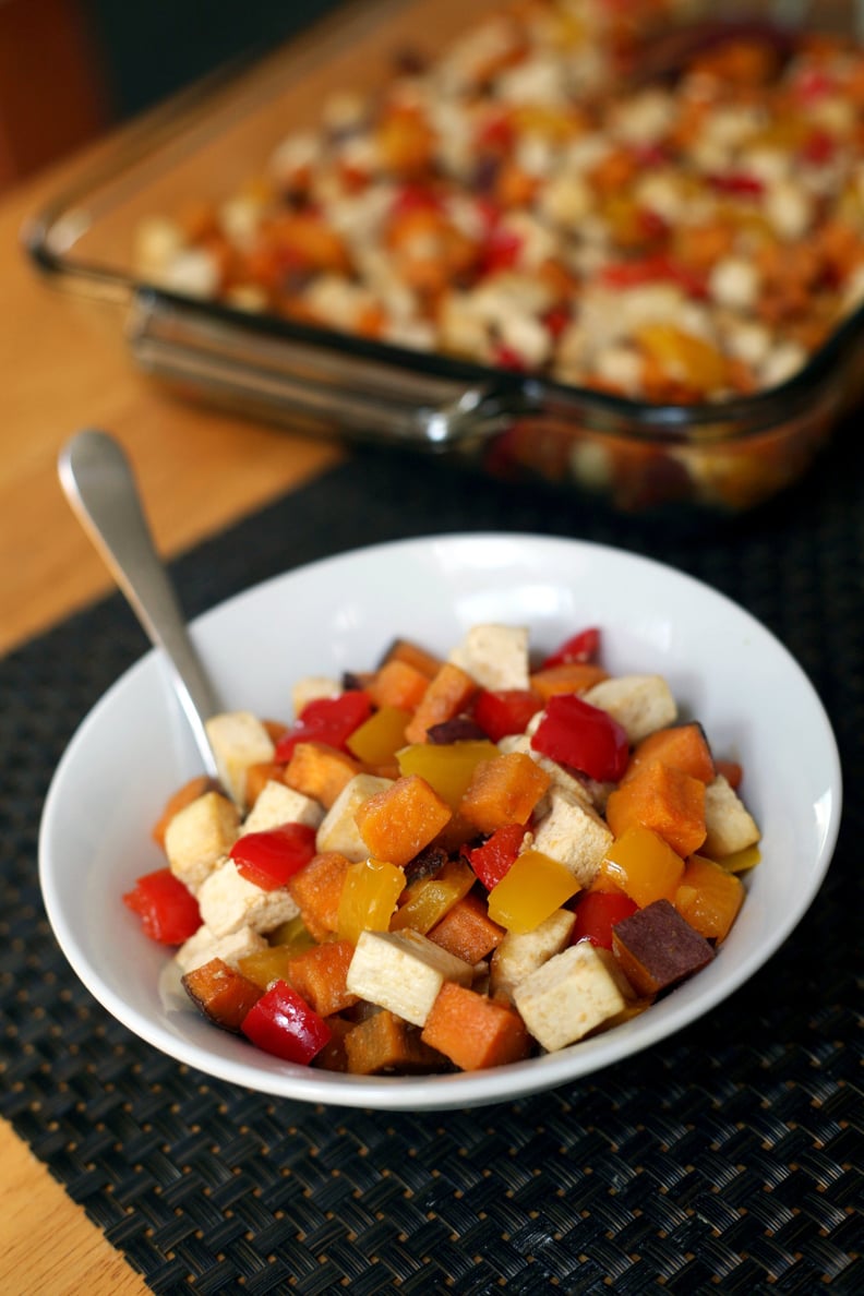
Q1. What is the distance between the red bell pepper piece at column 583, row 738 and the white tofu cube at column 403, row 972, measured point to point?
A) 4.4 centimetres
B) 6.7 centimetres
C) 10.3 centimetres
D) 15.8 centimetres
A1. B

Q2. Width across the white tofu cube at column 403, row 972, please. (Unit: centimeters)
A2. 1.6 centimetres

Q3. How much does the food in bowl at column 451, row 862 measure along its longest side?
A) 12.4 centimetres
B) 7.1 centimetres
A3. A

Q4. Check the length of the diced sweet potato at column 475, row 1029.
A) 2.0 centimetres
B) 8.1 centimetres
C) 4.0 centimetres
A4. A

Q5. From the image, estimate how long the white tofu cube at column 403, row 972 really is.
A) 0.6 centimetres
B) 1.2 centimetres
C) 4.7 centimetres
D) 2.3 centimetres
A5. D

